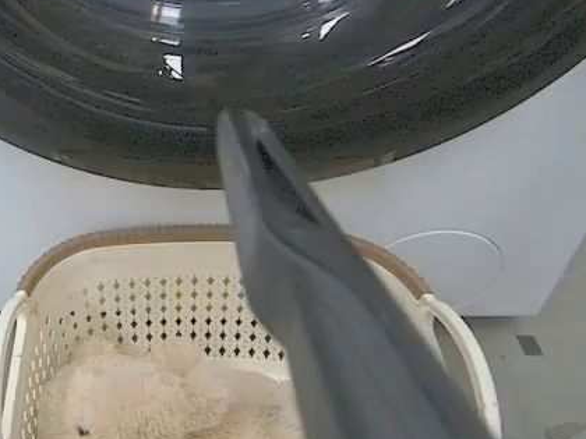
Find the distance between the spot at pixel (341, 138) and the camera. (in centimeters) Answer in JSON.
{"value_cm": 44.3}

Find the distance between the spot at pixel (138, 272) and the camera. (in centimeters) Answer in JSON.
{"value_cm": 55.3}

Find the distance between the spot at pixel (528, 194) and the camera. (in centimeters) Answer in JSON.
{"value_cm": 57.3}

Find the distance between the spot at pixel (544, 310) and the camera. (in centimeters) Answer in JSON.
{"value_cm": 74.9}

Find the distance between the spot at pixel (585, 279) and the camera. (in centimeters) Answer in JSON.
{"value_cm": 78.2}

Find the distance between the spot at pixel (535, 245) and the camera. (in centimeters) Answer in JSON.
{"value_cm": 62.2}

